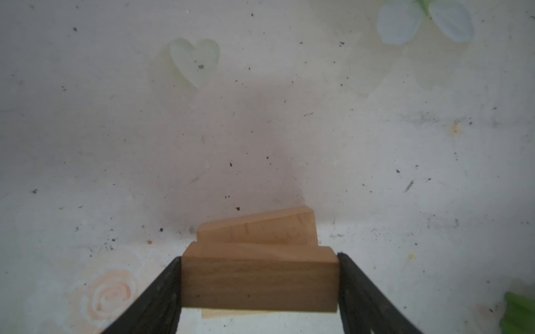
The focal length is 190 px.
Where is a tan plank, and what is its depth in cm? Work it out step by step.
Pixel: (238, 276)
Edges: (181, 274), (338, 279)
Span in the image = sqrt((338 - 181)^2 + (279 - 274)^2) = 157 px
Actual span: about 7.3 cm
Distance = focal length * actual span / span in the image = 190 * 7.3 / 157 = 8.8 cm
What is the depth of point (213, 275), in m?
0.09
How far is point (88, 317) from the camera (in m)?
0.12
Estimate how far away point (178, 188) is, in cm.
12.6
